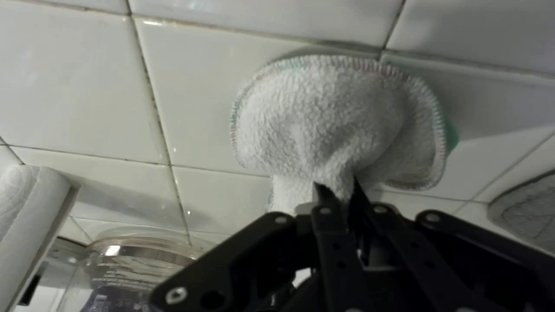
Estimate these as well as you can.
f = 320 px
Is the white tiled countertop at x=207, y=82 nearer the camera than the white terry towel at x=318, y=117, or is it the reverse? Answer in a sentence. Comparing the white tiled countertop at x=207, y=82 with the white terry towel at x=318, y=117, the nearer to the camera is the white terry towel.
What depth does the camera see point x=179, y=243 at? Answer in a sentence. Along the camera's viewing axis, point x=179, y=243 is 0.324 m out.
Which has the larger distance to the camera, point x=462, y=42 or point x=182, y=288? Answer in a sentence. Of point x=462, y=42 and point x=182, y=288, the one farther from the camera is point x=462, y=42.
Quick one: depth of point x=473, y=219? Answer in a sentence. In camera coordinates, point x=473, y=219 has a depth of 0.254 m.
